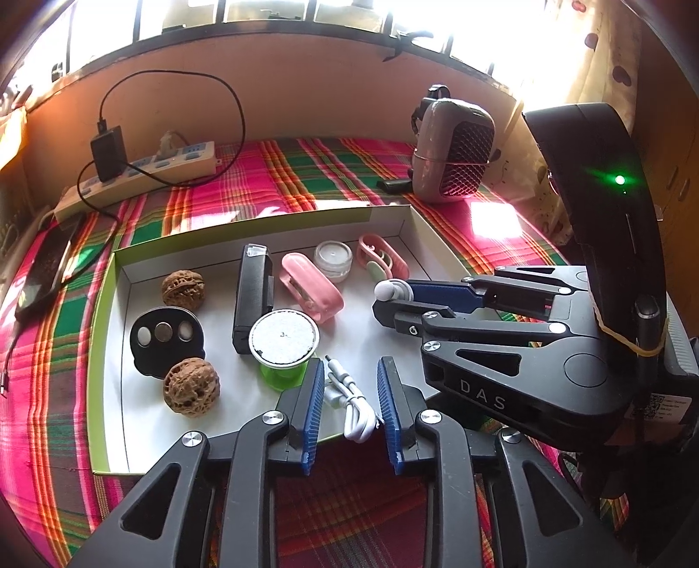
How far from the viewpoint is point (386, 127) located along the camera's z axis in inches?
17.44

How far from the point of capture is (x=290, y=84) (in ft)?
1.06

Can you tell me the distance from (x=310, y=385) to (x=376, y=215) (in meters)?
0.15

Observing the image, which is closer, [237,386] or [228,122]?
[237,386]

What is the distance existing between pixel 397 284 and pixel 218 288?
12.1cm

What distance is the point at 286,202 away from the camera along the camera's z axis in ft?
0.84

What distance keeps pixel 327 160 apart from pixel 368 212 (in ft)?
0.65

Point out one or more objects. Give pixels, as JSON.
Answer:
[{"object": "tray", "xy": [105, 306]}, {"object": "white cable", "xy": [350, 400]}]

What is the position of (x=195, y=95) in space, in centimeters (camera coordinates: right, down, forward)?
(-23.4, -30.8, 27.2)

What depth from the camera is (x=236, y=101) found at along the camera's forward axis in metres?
0.31

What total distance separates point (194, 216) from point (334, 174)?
0.18 meters

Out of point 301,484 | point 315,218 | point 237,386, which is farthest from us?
point 315,218

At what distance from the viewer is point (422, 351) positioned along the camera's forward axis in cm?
10.3

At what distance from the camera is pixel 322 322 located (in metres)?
0.17

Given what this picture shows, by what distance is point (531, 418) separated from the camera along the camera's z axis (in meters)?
0.06

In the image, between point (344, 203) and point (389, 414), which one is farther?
point (344, 203)

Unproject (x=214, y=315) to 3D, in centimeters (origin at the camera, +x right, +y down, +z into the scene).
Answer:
(-8.7, 1.2, 15.8)

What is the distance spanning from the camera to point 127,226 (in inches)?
7.95
